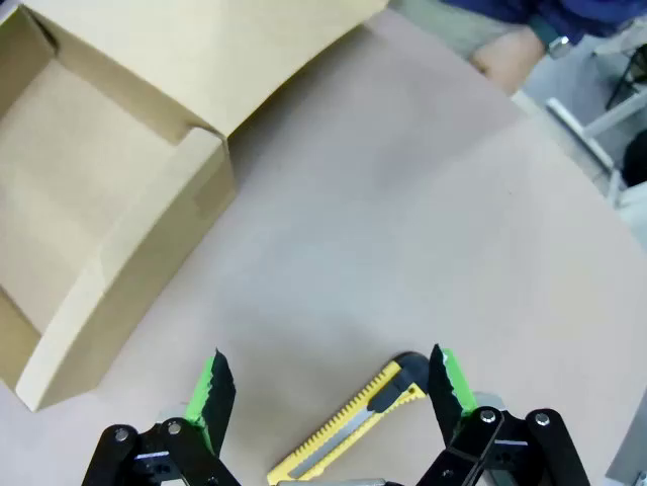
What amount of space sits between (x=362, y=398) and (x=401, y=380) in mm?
30

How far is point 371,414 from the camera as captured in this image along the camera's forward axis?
0.24 m

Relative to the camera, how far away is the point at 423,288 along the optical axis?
0.885 ft

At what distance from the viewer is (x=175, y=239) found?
0.20m

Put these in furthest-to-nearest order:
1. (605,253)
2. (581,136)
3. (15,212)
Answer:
(581,136)
(605,253)
(15,212)

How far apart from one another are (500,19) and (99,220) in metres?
0.48

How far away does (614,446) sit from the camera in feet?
0.90

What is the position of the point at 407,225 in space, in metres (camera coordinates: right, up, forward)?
(0.064, 0.020, 0.277)

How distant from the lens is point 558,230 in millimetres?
299

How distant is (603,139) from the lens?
4.403 ft

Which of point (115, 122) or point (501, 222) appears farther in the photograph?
point (501, 222)

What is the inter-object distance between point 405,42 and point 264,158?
0.18 m

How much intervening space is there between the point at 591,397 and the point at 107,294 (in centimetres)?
41.2

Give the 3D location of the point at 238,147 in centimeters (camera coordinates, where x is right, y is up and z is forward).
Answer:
(-6.5, 7.9, 26.7)

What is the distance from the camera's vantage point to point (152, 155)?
255 millimetres

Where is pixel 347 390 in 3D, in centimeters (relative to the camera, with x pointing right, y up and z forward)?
(1.7, -9.8, 24.9)

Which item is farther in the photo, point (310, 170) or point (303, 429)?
point (310, 170)

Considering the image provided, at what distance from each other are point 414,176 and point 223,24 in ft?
0.60

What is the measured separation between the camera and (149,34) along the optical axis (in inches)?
7.22

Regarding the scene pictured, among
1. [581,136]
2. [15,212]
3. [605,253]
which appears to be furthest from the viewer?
[581,136]

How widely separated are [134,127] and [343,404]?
0.870 feet

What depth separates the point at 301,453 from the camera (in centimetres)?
23.0

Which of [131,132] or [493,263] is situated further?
[493,263]
